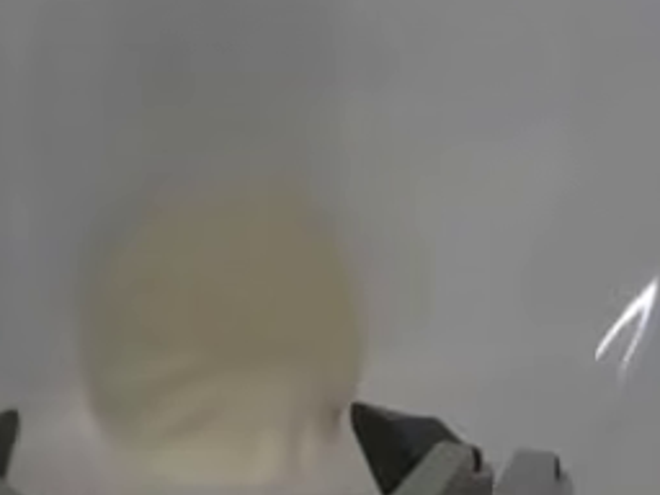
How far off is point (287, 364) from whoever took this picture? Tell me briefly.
Point (287, 364) has a depth from the camera of 10 inches.
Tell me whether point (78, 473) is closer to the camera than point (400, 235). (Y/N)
Y
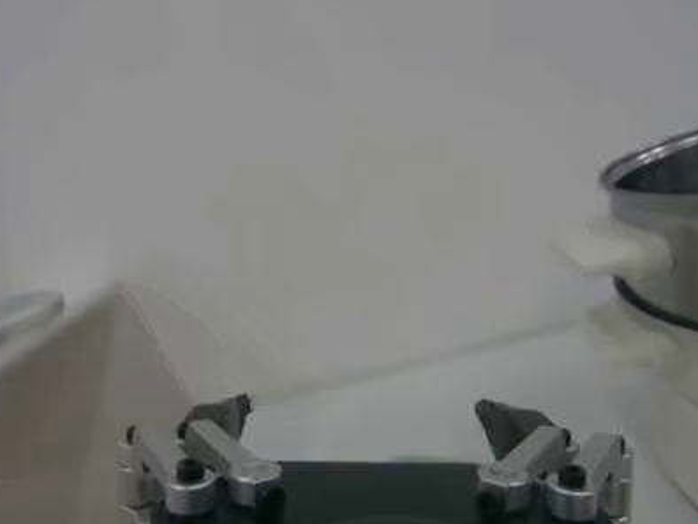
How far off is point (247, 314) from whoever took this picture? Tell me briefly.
Point (247, 314) has a depth from the camera of 27 inches.
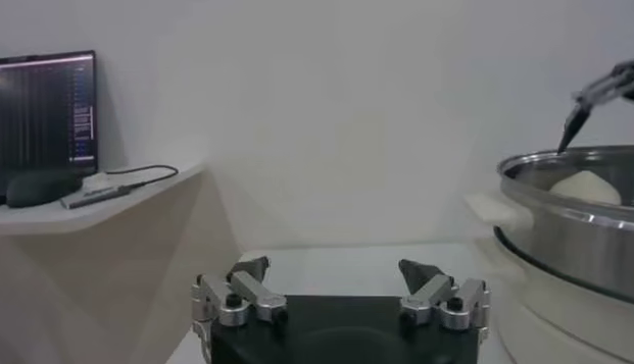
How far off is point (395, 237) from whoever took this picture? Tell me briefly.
Point (395, 237) has a depth from the camera of 27 inches.
